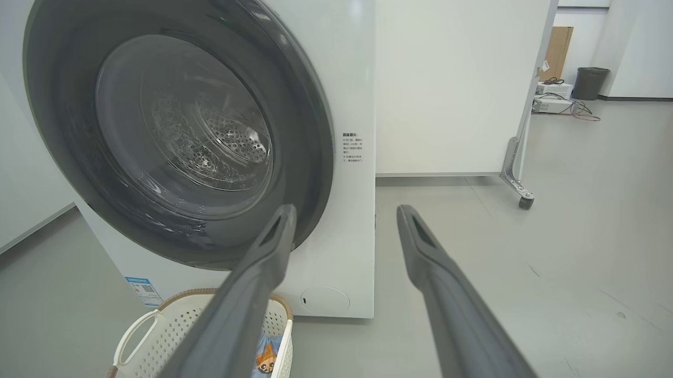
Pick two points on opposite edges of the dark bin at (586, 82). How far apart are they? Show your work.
Physical size: about 21.4 cm
Endpoints: (576, 80), (601, 86)
Size in the image = sqrt((601 - 576)^2 + (86 - 80)^2) = 26 px
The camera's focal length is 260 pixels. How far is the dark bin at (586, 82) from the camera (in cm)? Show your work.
Distance from the camera = focal length * physical size / size in the image = 260 * 21.4 / 26 = 214.0 cm
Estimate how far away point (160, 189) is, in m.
0.46
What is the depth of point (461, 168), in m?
1.04
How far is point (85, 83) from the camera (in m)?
0.36
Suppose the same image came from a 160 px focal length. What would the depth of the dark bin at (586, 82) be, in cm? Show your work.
Distance from the camera = focal length * physical size / size in the image = 160 * 21.4 / 26 = 131.7 cm
